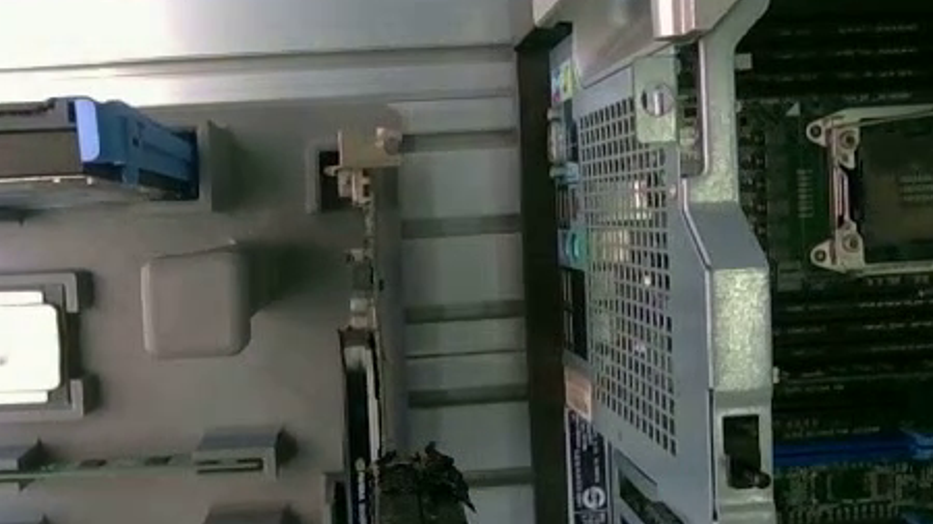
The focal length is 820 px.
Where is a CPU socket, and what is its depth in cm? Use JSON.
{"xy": [927, 183], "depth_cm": 36.4}
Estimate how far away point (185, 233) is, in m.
0.37
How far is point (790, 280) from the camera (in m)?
0.36
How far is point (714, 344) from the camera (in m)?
0.21
